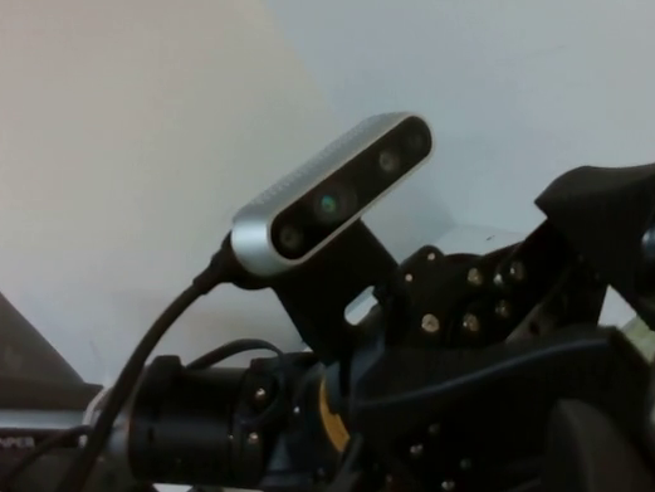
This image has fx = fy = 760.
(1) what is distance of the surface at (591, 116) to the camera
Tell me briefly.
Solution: The range from the camera to the surface at (591, 116) is 75.4 cm.
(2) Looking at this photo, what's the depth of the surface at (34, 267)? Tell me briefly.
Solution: The surface at (34, 267) is at a depth of 90.6 cm.
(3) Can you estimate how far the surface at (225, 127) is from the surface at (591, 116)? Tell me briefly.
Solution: The straight-line distance between the surface at (591, 116) and the surface at (225, 127) is 43.4 cm.
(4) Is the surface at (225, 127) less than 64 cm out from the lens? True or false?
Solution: False
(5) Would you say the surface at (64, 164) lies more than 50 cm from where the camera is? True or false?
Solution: True
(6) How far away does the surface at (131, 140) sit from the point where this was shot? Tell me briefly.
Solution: The range from the camera to the surface at (131, 140) is 90.1 cm.
